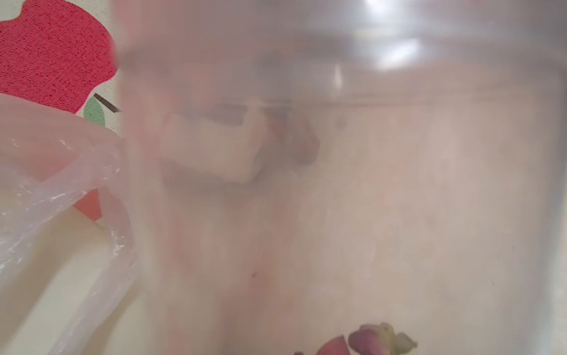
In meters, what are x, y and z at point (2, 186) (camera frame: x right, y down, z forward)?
(-0.144, 0.006, 0.206)

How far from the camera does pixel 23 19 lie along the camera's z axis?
558 mm

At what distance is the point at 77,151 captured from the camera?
0.819 ft

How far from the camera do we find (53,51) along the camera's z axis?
0.584 m

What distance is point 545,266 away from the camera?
0.255 metres

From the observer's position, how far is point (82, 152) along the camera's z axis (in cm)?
24.9

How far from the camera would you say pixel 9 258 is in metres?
0.183

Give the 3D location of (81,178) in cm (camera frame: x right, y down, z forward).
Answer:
(-11.8, 0.2, 22.8)

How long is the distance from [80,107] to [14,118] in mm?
413

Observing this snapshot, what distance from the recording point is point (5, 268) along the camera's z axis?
0.596 ft

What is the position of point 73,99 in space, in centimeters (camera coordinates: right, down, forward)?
(-31.9, -11.2, 60.3)

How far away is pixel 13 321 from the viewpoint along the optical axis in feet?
0.636

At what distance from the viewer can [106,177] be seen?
0.240m
